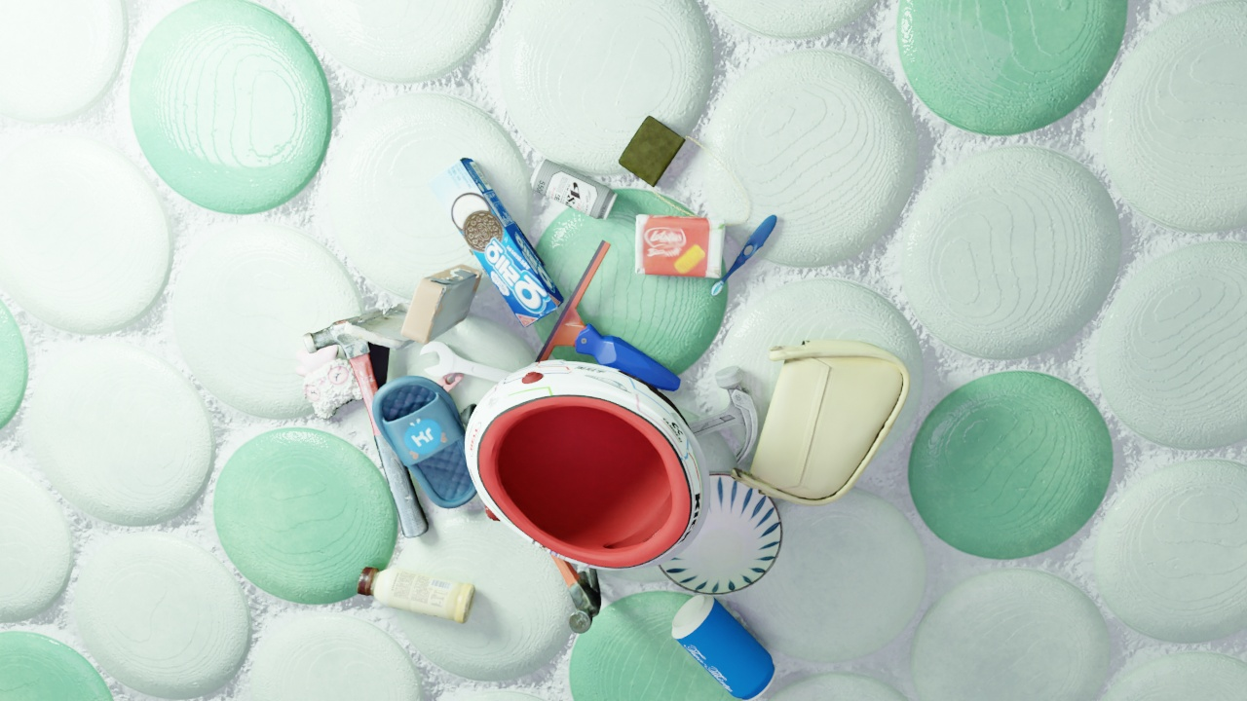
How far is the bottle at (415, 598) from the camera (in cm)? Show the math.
Edges: (358, 580), (471, 605)
Real size: about 16.5 cm
Size in pixels = sqrt((471 - 358)^2 + (605 - 580)^2) = 116 px
Focal length: about 890 px
Distance = focal length * real size / size in pixels = 890 * 16.5 / 116 = 126.6 cm
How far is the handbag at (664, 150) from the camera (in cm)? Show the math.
Edges: (629, 139), (753, 207)
Real size: about 18.0 cm
Size in pixels = sqrt((753 - 629)^2 + (207 - 139)^2) = 141 px
Distance = focal length * real size / size in pixels = 890 * 18.0 / 141 = 113.6 cm
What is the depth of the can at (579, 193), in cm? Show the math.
Edges: (533, 173), (612, 206)
Real size: about 11.0 cm
Size in pixels = sqrt((612 - 533)^2 + (206 - 173)^2) = 86 px
Distance = focal length * real size / size in pixels = 890 * 11.0 / 86 = 113.8 cm
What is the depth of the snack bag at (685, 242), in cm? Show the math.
Edges: (635, 246), (723, 246)
Real size: about 11.4 cm
Size in pixels = 723 - 635 = 88 px
Distance = focal length * real size / size in pixels = 890 * 11.4 / 88 = 115.3 cm
